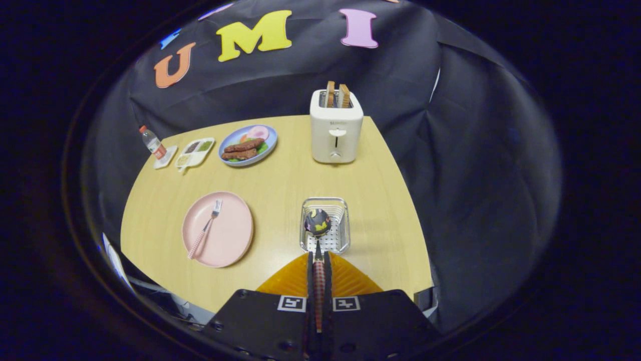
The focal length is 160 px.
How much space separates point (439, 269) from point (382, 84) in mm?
1270

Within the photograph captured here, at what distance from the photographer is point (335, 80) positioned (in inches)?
22.57

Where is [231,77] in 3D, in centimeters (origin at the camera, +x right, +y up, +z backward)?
(-42.3, 55.3, -46.5)

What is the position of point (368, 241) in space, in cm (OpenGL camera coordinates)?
(9.3, -13.8, -31.4)

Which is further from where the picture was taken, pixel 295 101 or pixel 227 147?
pixel 295 101

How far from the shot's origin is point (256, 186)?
1.310 feet

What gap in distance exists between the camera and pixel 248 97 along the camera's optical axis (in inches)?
22.92

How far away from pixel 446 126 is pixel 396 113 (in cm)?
29.0

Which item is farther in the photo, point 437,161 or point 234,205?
point 437,161

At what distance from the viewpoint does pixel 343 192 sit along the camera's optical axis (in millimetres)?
398

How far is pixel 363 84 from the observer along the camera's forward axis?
1.949 feet

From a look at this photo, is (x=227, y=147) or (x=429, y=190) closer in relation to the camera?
(x=227, y=147)

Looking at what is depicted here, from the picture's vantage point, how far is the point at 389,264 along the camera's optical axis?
276 millimetres

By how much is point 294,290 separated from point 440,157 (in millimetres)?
903

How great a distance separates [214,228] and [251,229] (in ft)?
0.376

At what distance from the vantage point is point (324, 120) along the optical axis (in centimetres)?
32.3

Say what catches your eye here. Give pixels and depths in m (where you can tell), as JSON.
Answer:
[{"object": "small white divided tray", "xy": [195, 151], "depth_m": 0.455}, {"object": "white toaster", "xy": [336, 128], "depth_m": 0.336}, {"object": "pink plate", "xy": [219, 235], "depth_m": 0.298}, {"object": "blue plate", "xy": [248, 145], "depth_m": 0.439}, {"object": "bottle", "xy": [152, 141]}, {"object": "white square coaster", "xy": [165, 158]}]

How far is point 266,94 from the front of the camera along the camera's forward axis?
0.592m
